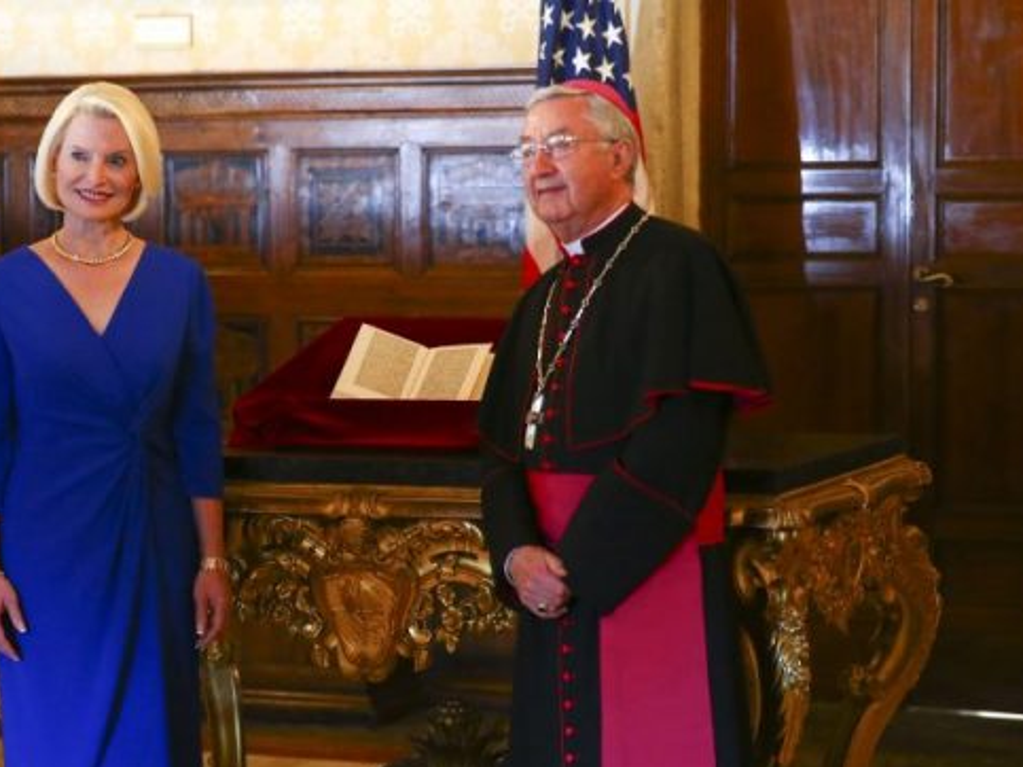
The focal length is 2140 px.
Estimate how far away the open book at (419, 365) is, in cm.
453.9
